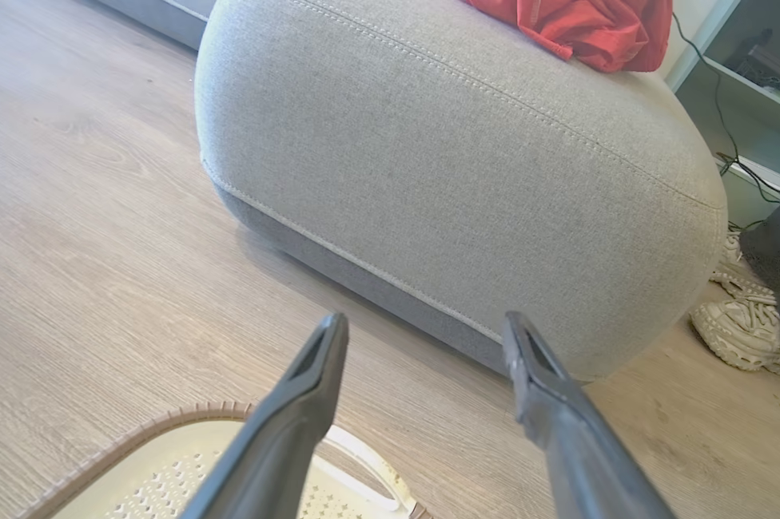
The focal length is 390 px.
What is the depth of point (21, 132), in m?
0.56
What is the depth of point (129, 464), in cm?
22.5
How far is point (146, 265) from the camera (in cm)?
48.3
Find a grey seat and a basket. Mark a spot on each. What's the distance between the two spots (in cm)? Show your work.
Grey seat: at (448, 176), depth: about 35.8 cm
Basket: at (129, 495), depth: about 23.5 cm
Gap across the image: about 30.6 cm
Depth gap = 35.8 - 23.5 = 12.3 cm
Straight-line distance = sqrt(gap across the image^2 + depth gap^2) = sqrt(30.6^2 + 12.3^2) = 33.0 cm
